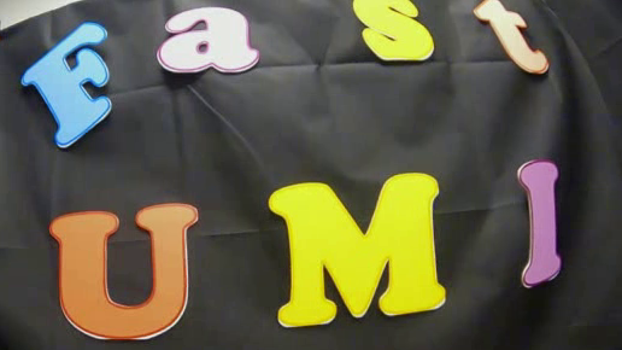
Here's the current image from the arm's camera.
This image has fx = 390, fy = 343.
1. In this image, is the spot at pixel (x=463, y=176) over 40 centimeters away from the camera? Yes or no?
Yes.
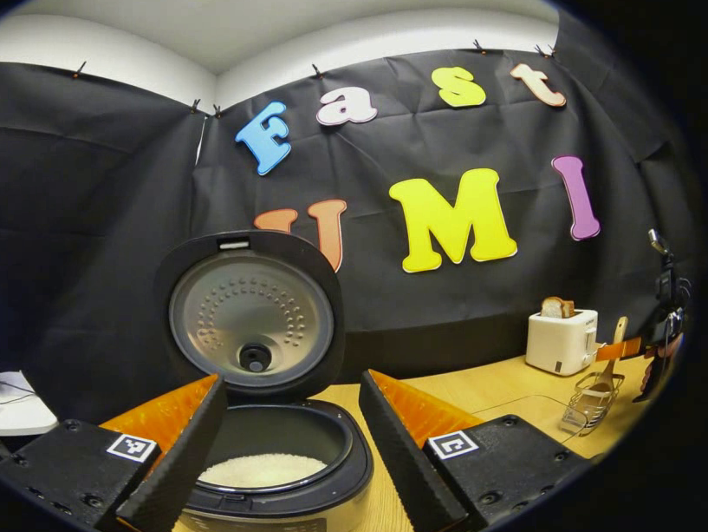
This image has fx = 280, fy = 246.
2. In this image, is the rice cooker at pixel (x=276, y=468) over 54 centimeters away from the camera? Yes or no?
No.
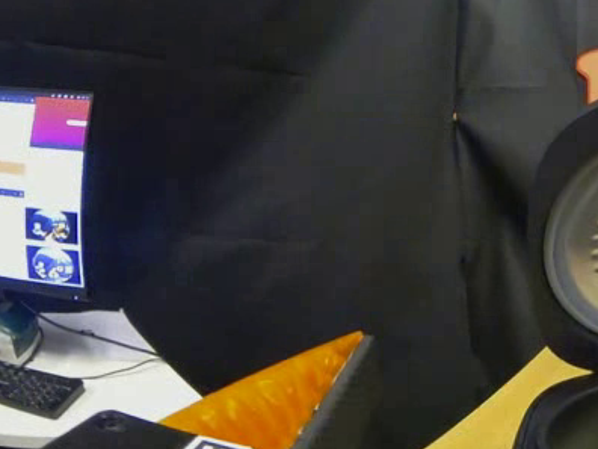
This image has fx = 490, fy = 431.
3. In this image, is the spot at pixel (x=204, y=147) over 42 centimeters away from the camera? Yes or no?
Yes.
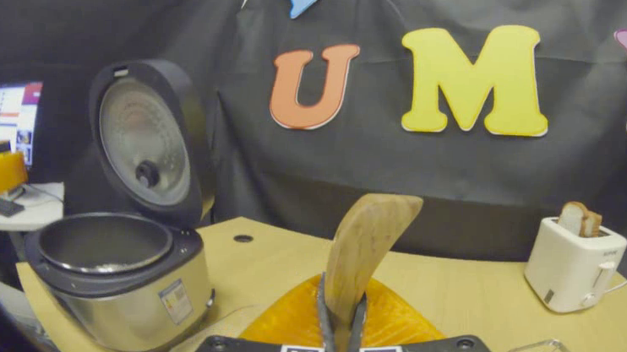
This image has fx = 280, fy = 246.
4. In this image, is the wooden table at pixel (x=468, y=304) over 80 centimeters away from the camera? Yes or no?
No.
